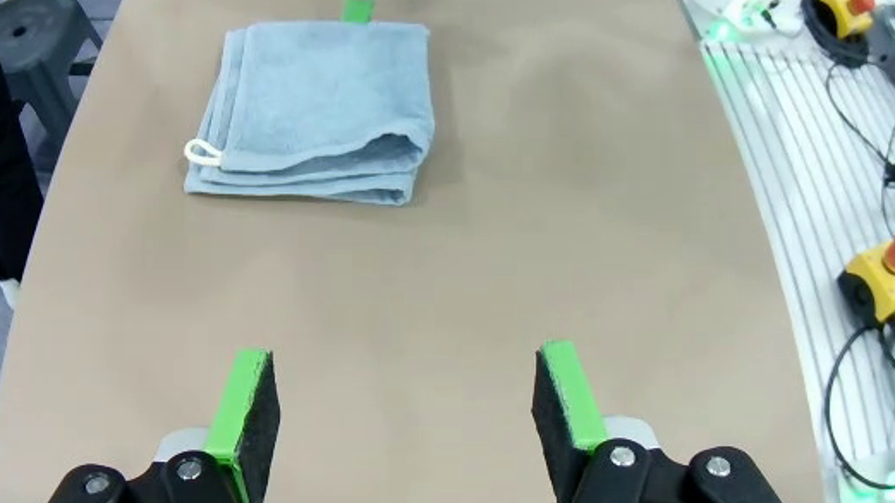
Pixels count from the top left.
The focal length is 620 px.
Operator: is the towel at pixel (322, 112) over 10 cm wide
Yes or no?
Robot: yes
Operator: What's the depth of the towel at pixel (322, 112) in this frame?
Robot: 50.5 cm
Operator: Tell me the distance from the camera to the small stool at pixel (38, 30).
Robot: 121.9 cm
